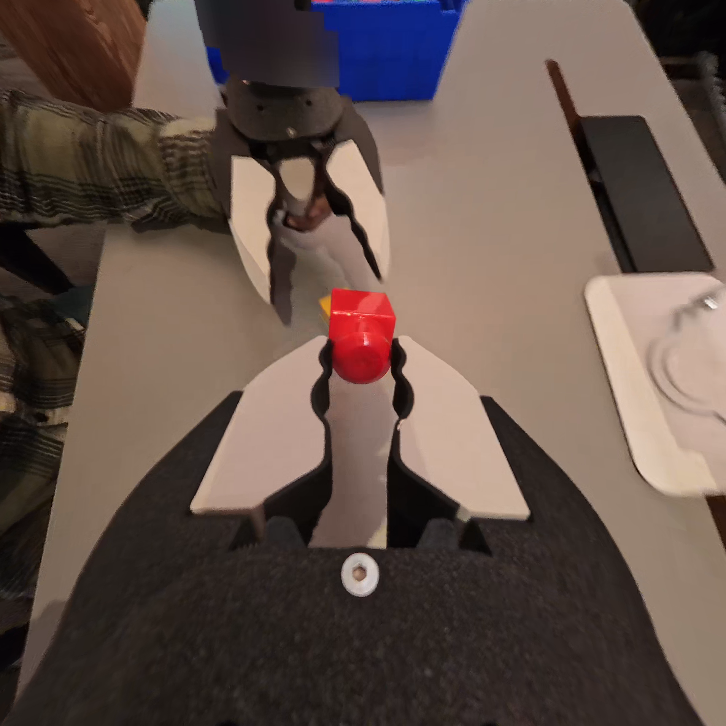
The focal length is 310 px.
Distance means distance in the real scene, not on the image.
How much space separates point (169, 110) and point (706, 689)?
2.628 feet

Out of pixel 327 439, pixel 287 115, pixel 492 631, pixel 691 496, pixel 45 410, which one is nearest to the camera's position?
pixel 492 631

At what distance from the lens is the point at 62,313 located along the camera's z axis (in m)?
0.462

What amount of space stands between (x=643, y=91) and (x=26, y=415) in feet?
2.928

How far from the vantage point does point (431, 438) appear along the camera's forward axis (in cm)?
7.9

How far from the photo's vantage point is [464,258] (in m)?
0.349

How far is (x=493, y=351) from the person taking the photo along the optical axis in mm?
317

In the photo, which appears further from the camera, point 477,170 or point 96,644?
point 477,170

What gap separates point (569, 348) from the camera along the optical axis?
0.321 meters

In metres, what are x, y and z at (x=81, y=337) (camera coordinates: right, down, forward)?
(-0.408, -0.037, 0.445)

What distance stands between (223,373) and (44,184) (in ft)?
0.822

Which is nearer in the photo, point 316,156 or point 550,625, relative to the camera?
point 550,625

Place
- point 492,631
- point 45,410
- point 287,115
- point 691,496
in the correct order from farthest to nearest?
point 45,410 > point 691,496 > point 287,115 > point 492,631

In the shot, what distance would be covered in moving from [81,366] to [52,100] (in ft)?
0.823

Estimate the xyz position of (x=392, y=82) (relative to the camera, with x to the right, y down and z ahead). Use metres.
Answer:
(0.039, -0.361, 0.394)

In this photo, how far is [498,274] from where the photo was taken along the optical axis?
345 millimetres

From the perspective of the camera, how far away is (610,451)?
0.291 meters

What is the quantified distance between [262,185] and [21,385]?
13.99 inches

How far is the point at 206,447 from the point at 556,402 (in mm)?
325

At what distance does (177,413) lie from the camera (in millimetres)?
288

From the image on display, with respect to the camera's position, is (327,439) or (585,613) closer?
(585,613)

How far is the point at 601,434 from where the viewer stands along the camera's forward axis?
29.5 cm

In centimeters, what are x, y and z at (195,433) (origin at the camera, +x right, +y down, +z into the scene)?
(-4.3, 1.8, 7.9)
